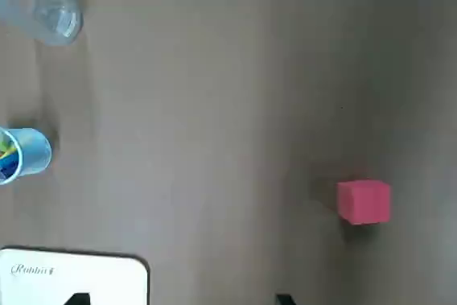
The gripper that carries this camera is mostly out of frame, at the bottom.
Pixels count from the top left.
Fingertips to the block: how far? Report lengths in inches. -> 17.3 inches
